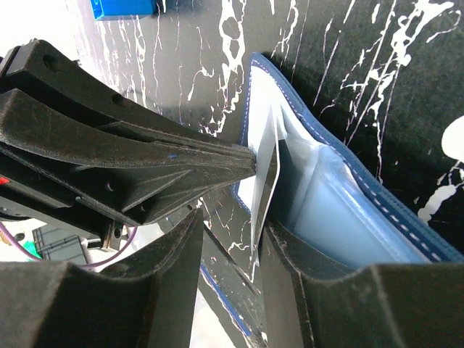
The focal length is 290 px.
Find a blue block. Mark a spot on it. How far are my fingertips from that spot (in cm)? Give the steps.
Where the fingertips would meet: at (229, 214), depth ≈ 14.9 cm
Blue block: at (104, 12), depth ≈ 20.5 cm
Forward = object depth - fingertip depth = 20.5 - 14.9 = 5.6 cm
Right of the fingertips ≈ -9.2 cm
Down from the fingertips ≈ -13.9 cm
Distance = √(forward² + right² + down²) = √(5.6² + (-9.2)² + (-13.9)²) = 17.6 cm
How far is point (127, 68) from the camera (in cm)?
33.8
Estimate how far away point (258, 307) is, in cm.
25.1
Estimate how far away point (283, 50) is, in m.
0.13
